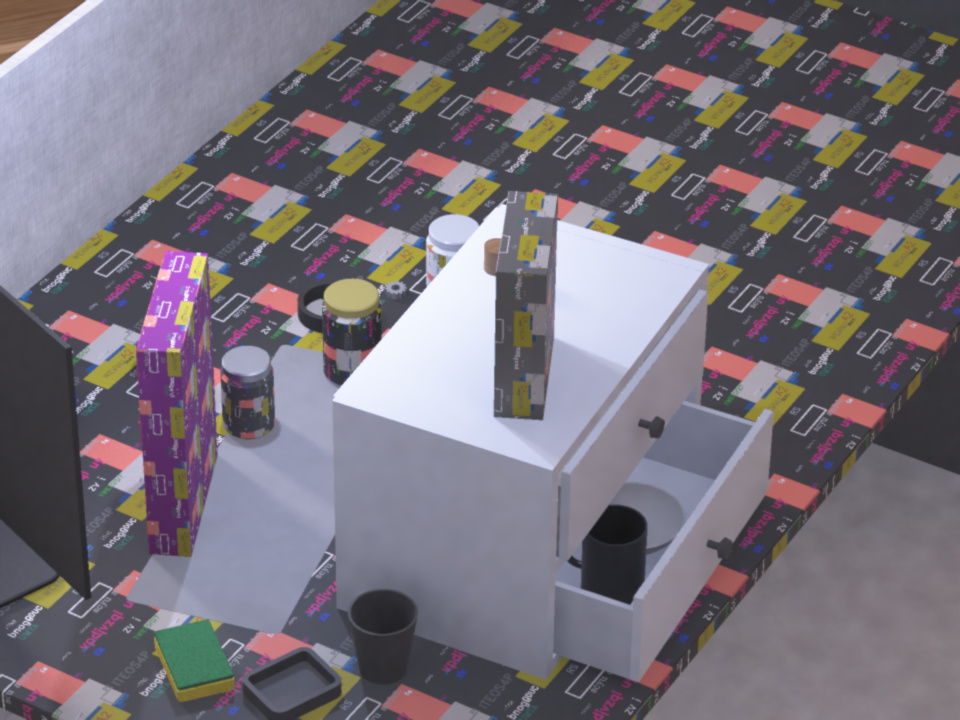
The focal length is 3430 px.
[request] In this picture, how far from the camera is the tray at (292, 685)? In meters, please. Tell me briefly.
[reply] Its depth is about 4.13 metres.
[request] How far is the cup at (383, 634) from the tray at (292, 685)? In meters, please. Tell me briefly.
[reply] I'd say 0.14 metres.
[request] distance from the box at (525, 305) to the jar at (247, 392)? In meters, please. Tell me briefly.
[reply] Close to 0.65 metres.
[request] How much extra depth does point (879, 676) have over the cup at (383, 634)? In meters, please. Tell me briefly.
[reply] Around 1.31 metres, I think.
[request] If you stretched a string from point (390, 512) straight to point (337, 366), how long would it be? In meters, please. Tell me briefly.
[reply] The distance is about 0.51 metres.
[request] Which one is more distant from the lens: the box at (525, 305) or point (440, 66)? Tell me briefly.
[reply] The more distant is point (440, 66).
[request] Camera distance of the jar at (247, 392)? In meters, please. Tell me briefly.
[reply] The depth is 4.45 metres.
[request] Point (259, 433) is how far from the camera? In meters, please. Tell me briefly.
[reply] Its depth is about 4.50 metres.
